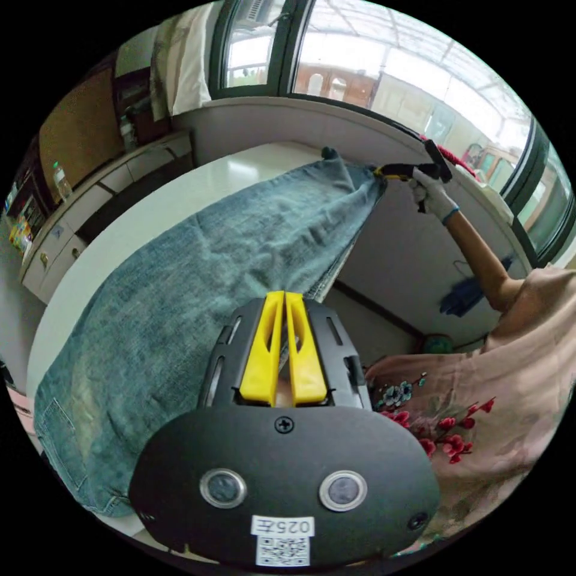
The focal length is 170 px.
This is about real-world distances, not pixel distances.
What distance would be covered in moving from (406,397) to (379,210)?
71.0cm

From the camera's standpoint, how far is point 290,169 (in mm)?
368

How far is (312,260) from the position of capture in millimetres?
215

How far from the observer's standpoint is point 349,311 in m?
1.195

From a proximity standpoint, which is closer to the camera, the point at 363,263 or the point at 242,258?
the point at 242,258

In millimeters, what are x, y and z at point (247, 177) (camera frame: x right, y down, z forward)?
(-100, -264, 321)

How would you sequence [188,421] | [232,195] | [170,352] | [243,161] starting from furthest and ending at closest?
[243,161] → [232,195] → [170,352] → [188,421]

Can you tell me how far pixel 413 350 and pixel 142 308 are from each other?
1.547m

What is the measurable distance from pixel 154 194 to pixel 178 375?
1.256 ft

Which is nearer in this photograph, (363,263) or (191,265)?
(191,265)

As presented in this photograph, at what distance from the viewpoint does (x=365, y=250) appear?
33.49 inches

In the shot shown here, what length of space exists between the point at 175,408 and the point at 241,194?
0.325 m

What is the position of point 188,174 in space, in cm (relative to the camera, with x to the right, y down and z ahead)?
(-26.1, -30.2, 31.2)

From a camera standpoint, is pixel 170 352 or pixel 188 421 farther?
pixel 170 352

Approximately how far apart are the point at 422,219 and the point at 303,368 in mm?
809

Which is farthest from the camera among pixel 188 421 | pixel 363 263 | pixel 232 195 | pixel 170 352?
pixel 363 263

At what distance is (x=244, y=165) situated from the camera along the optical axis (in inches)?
14.06

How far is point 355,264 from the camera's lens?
97.0cm

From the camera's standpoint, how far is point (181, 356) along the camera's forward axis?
0.133 meters

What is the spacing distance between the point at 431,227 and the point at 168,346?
2.960 ft

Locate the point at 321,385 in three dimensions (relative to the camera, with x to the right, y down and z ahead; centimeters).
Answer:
(1.2, 3.8, 6.3)

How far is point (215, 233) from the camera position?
217 millimetres

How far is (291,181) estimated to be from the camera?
0.320 m
